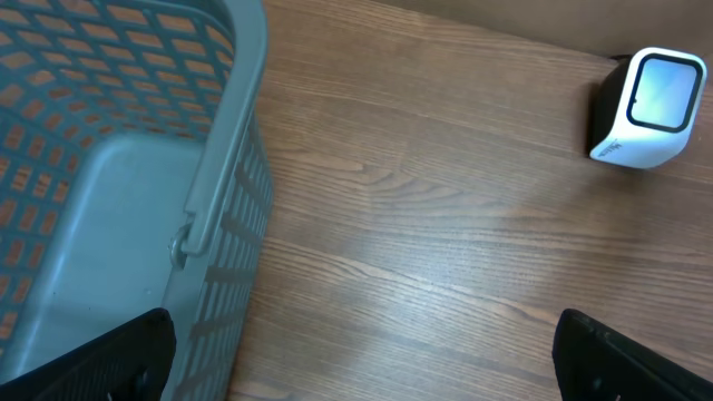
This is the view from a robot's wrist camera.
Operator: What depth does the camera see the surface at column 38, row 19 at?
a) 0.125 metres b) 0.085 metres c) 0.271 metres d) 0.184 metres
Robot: c
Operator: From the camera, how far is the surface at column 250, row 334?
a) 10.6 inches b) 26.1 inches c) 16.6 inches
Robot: c
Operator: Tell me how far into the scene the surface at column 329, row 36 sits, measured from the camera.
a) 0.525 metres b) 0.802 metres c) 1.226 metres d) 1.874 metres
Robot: a
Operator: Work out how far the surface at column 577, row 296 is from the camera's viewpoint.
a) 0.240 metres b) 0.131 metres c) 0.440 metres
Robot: c
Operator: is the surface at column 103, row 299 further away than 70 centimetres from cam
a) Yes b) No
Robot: b
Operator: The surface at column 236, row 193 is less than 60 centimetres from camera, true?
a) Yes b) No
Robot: a
